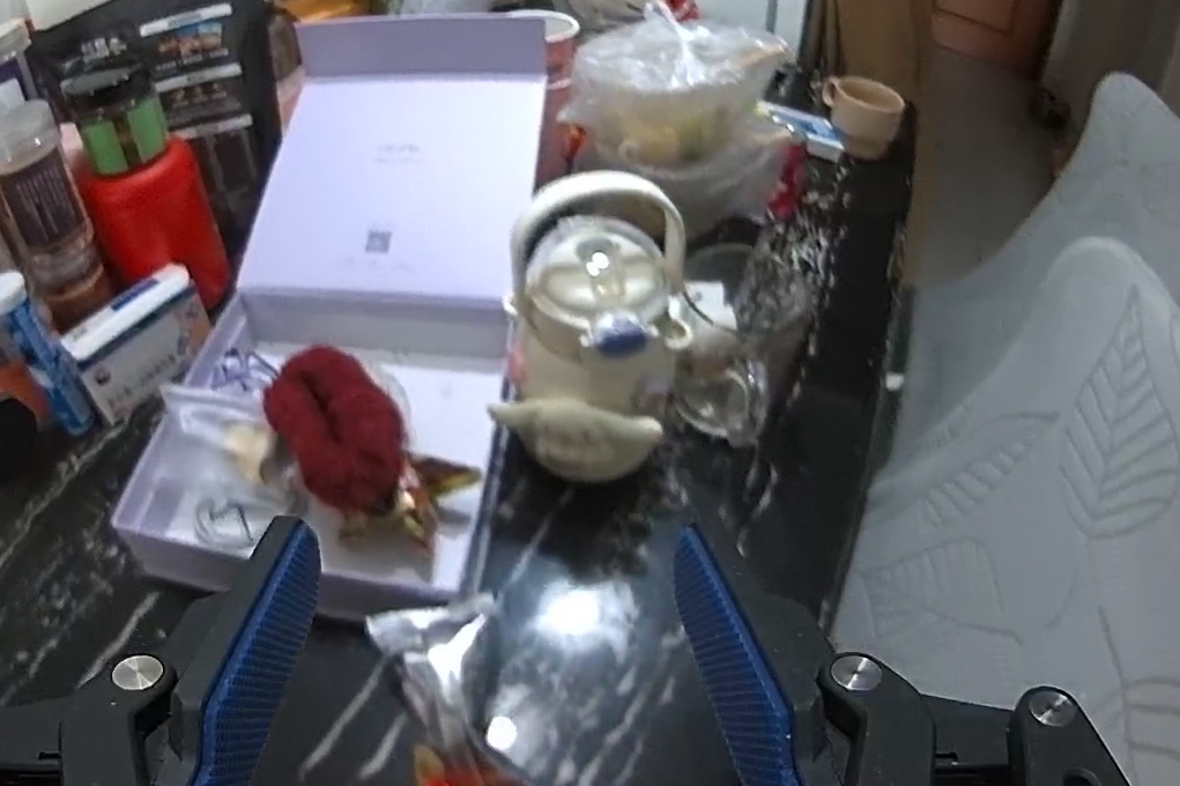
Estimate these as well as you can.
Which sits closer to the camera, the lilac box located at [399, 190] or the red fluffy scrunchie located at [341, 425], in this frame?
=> Going with the red fluffy scrunchie.
